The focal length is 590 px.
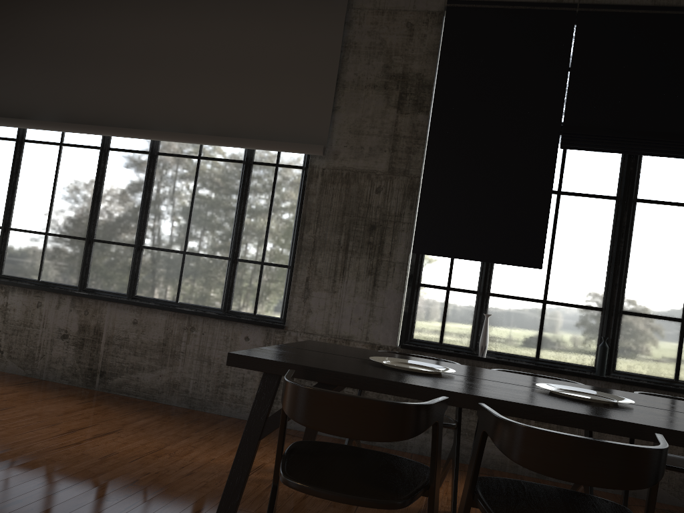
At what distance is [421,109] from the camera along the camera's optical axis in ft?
19.0

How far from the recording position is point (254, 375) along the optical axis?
598 centimetres

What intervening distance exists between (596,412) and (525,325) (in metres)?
2.81

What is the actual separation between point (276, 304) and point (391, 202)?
5.16ft

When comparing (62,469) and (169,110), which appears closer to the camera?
(62,469)

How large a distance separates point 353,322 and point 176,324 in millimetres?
1896

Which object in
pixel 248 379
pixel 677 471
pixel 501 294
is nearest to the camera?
pixel 677 471

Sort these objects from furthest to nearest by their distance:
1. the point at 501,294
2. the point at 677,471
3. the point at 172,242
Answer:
1. the point at 172,242
2. the point at 501,294
3. the point at 677,471

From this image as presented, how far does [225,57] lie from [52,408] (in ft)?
12.7

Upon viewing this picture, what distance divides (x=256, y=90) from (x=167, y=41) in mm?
1186

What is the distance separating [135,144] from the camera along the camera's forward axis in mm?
6558

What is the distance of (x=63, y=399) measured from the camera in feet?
18.9

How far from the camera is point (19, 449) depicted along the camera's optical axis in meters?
4.10

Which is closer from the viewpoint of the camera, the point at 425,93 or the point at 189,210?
the point at 425,93

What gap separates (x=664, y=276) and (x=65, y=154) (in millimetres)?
6368

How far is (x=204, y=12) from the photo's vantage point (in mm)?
6309

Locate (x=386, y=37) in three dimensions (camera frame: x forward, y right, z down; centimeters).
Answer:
(592, 44, -239)

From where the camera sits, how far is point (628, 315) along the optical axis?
538cm

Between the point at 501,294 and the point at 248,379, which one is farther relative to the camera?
the point at 248,379

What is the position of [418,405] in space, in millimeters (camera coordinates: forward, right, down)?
(2373, 307, 522)

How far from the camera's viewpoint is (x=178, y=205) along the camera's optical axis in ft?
21.0

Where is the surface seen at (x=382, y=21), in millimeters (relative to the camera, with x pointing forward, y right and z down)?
(5944, 406, -2549)

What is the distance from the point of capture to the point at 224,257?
624cm
